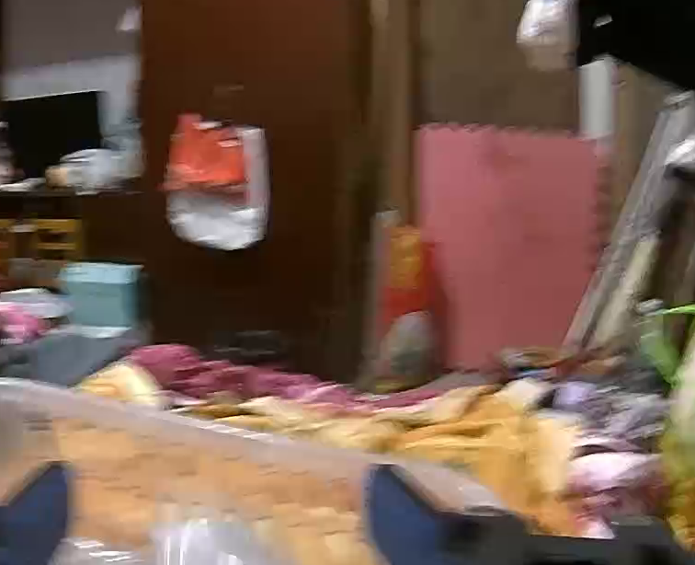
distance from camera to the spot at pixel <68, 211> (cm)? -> 262.1cm
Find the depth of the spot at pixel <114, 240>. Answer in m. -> 2.582m
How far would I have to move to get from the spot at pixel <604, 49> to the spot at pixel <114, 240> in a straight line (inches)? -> 81.1in
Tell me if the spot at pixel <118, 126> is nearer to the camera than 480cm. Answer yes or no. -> yes
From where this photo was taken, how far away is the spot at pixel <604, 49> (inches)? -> 40.6in
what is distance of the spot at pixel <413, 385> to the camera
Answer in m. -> 2.584m
